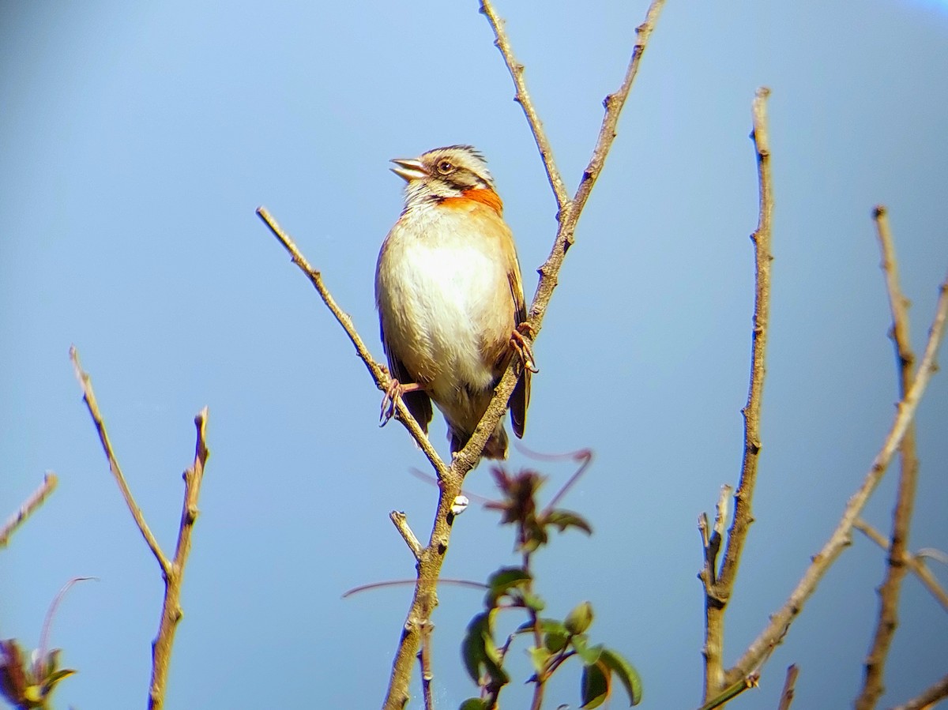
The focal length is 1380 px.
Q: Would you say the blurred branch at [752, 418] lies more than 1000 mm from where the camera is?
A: No.
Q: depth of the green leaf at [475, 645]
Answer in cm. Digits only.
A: 50.1
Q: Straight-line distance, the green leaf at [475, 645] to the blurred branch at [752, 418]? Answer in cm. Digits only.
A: 14.8
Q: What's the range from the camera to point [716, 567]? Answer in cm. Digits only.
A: 55.1
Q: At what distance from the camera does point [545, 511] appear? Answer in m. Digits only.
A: 0.497
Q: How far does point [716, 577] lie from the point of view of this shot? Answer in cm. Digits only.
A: 54.7
